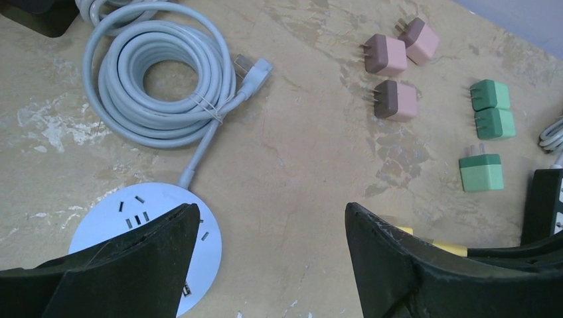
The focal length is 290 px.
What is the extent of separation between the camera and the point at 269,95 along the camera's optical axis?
1.004 feet

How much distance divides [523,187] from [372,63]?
307 mm

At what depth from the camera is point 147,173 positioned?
252 mm

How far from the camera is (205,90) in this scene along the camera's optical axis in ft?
0.80

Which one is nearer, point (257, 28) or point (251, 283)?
point (251, 283)

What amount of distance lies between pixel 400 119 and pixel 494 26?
297mm

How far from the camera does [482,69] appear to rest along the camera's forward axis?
439 mm

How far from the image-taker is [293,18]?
33.4 cm

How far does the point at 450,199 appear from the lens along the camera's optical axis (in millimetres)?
370

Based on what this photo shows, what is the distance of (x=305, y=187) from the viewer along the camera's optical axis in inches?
11.88

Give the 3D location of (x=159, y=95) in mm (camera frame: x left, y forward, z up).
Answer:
(118, 267, 62)

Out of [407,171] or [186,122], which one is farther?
[407,171]

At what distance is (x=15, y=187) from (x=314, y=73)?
29.4 cm

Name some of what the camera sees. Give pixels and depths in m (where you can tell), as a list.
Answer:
- coiled grey cable [159, 79]
- round white socket [107, 219]: 0.210 m

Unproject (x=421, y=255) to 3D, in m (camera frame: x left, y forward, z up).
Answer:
(-0.038, 0.080, -0.026)

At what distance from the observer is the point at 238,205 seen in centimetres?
27.5

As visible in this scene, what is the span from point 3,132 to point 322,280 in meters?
0.30

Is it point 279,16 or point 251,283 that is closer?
point 251,283
